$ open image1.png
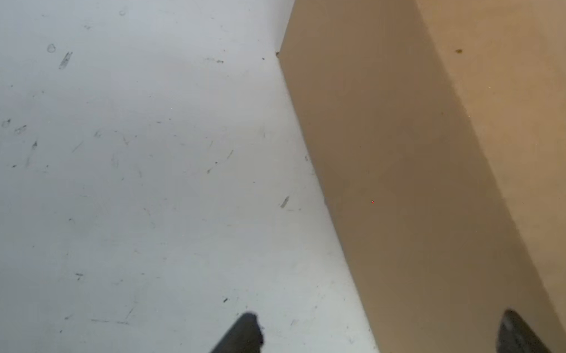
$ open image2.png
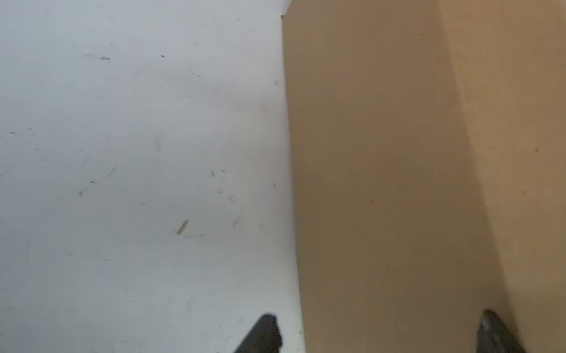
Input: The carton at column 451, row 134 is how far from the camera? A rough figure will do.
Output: 11 cm.
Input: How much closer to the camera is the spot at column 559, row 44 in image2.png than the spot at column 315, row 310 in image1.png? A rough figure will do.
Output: 15 cm.
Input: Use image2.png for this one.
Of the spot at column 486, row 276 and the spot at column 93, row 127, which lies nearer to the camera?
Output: The spot at column 486, row 276.
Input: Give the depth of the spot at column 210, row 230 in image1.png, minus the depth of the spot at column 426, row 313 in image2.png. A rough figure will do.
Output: 13 cm.
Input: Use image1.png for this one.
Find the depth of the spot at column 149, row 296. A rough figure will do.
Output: 24 cm.
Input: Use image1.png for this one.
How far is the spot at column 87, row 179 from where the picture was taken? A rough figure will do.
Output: 25 cm.
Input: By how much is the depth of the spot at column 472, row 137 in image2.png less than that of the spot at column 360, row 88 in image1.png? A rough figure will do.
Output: 7 cm.
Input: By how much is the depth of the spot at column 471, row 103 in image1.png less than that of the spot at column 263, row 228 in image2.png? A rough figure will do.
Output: 14 cm.
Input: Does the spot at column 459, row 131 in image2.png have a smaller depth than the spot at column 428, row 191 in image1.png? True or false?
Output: True.
